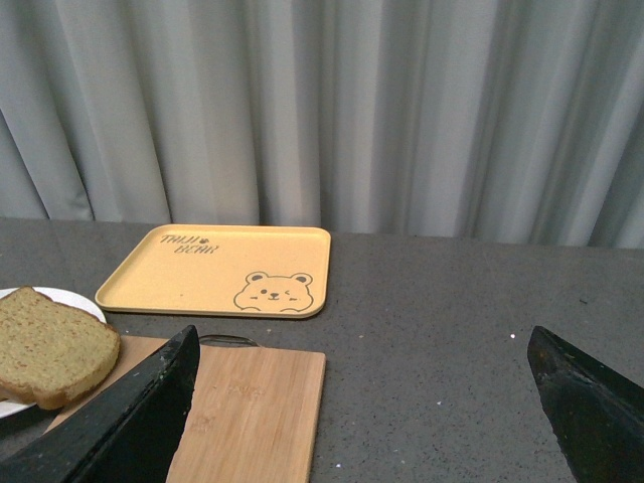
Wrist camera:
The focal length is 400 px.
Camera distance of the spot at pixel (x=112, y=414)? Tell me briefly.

Looks like 0.068 m.

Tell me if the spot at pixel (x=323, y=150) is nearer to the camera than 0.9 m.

Yes

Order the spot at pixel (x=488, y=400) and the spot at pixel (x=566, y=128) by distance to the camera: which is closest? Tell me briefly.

Going with the spot at pixel (x=488, y=400).

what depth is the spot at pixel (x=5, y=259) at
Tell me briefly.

Maybe 0.648 m.

